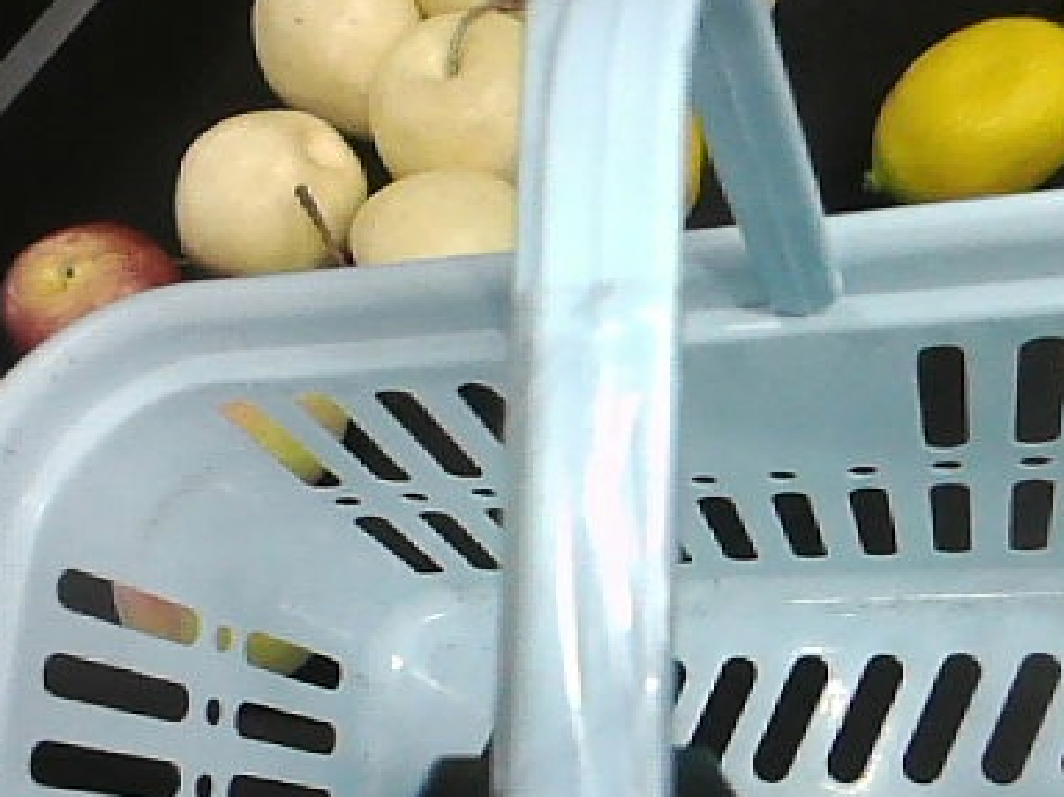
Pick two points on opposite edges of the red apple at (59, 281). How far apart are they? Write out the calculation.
True size ≈ 6.4 cm
Edge pixels: (2, 309), (150, 239)
Apparent size = √((150 - 2)² + (309 - 239)²) = 164 px
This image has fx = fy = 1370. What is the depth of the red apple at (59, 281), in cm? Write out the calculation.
Depth = focal length × true size / apparent size = 1370 × 6.4 / 164 = 53.5 cm
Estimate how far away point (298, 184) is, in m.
0.546
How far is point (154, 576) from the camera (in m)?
0.283
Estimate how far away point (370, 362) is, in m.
0.245
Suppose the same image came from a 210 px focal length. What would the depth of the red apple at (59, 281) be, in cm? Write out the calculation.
Depth = focal length × true size / apparent size = 210 × 6.4 / 164 = 8.2 cm
